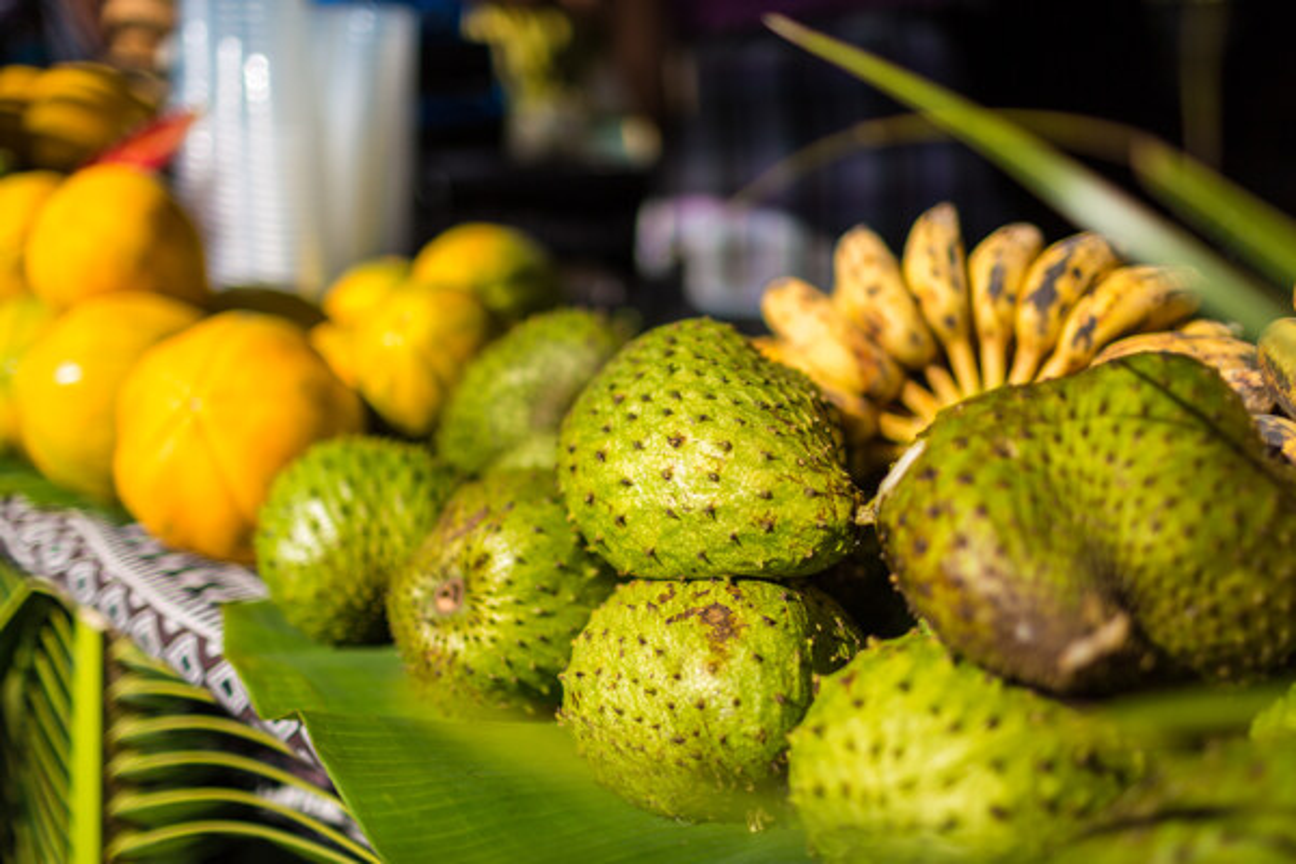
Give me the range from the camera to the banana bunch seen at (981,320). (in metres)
Around 0.759 m
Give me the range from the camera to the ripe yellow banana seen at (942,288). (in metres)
Around 0.758 m
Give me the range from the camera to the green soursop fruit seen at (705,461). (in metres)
Around 0.607 m
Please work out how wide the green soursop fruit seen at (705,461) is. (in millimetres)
Around 140 mm
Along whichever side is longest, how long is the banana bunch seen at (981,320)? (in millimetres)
Around 302 mm
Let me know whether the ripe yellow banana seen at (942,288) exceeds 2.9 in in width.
No
